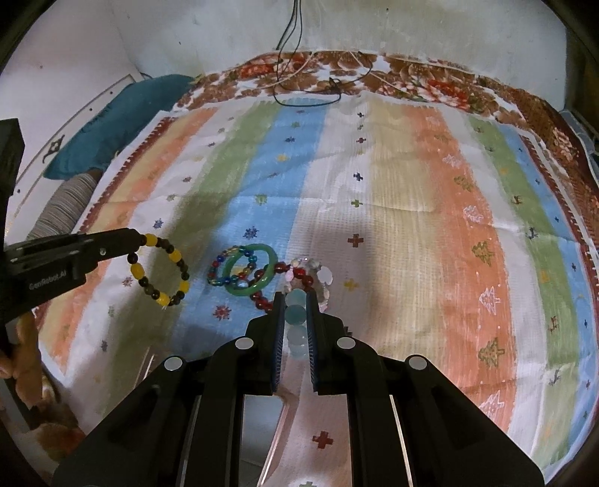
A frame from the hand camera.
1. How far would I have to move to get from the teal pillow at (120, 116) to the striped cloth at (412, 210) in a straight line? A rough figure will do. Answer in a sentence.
The estimated distance from the striped cloth at (412, 210) to the teal pillow at (120, 116) is 934 mm.
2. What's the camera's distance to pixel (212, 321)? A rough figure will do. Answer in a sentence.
The range from the camera to pixel (212, 321) is 249 mm.
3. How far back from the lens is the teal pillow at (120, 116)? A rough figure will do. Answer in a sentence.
The distance between the camera and the teal pillow at (120, 116) comes out to 541 mm.
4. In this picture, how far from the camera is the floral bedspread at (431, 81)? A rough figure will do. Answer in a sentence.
The floral bedspread at (431, 81) sits 507 mm from the camera.
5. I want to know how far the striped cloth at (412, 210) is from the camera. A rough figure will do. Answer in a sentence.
The z-distance from the camera to the striped cloth at (412, 210) is 294 mm.
